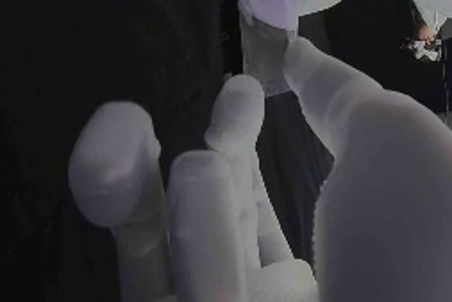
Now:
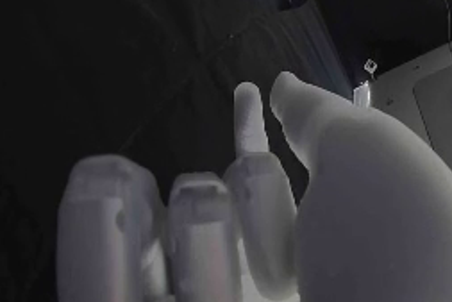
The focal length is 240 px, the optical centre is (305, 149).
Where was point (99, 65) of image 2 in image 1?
[114, 55]
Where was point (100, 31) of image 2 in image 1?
[121, 22]
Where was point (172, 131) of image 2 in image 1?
[171, 138]
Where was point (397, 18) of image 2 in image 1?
[403, 78]
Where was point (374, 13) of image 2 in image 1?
[381, 67]
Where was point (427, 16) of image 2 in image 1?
[432, 83]
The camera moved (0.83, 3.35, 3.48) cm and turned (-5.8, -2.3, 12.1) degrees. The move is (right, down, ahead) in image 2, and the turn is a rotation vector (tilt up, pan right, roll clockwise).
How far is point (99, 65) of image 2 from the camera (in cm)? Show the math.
In image 1: (114, 55)
Lens distortion: too large to triangulate
Depth ≈ 48.5 cm
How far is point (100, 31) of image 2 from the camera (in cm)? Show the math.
In image 1: (121, 22)
Lens distortion: too large to triangulate
Depth ≈ 49.6 cm
